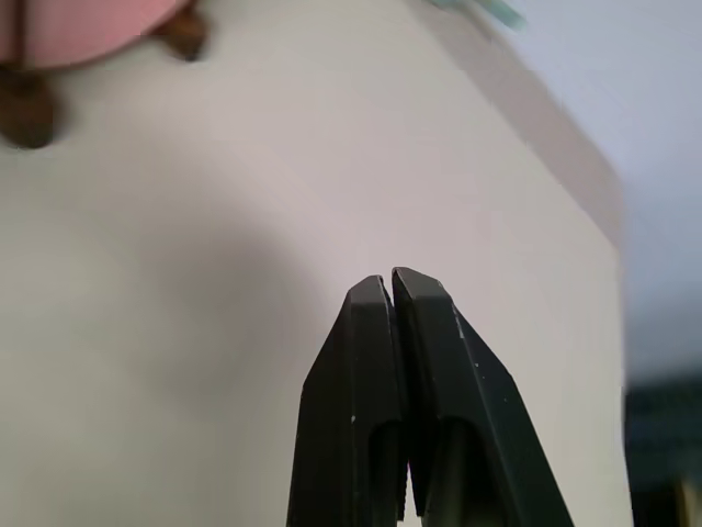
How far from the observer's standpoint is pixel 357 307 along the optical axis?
77mm

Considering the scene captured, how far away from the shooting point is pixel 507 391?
6.4 cm

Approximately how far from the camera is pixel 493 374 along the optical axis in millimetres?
65

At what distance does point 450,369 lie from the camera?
63mm

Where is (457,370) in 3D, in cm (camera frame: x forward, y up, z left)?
(6.3, -1.6, -1.6)

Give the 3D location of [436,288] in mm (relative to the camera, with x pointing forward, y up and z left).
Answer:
(80, -5, -17)

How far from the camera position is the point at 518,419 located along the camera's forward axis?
0.200ft

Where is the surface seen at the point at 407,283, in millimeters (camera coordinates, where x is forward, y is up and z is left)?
(82, -4, -12)

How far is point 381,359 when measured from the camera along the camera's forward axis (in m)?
0.066

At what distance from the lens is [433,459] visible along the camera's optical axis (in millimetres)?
62

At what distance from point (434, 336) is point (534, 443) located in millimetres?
20

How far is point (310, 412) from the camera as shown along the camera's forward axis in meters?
0.062

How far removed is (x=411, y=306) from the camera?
7.4 cm

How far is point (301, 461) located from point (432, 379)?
0.021 m
